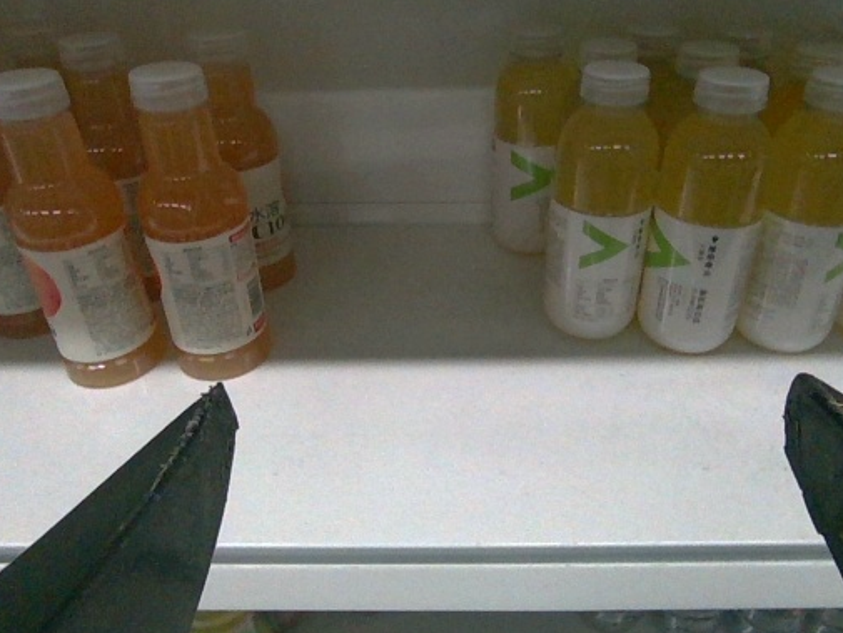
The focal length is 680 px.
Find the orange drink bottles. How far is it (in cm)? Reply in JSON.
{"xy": [116, 221], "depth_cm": 39.6}
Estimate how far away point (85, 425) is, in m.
0.403
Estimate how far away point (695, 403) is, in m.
0.408
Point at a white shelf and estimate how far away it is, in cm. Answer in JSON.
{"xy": [448, 455], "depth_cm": 37.5}
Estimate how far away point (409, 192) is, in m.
0.596
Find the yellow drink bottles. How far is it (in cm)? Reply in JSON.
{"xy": [698, 202], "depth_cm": 39.8}
